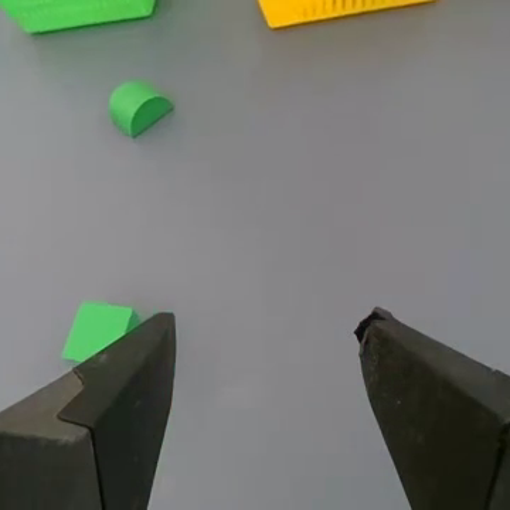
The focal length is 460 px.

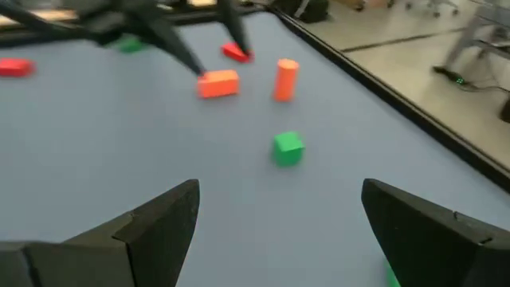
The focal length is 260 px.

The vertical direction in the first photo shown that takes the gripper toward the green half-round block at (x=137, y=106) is up.
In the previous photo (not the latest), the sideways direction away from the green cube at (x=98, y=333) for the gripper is right.
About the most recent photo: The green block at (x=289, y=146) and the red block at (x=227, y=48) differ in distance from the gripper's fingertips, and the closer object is the green block.
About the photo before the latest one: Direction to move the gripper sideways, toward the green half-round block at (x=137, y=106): left.
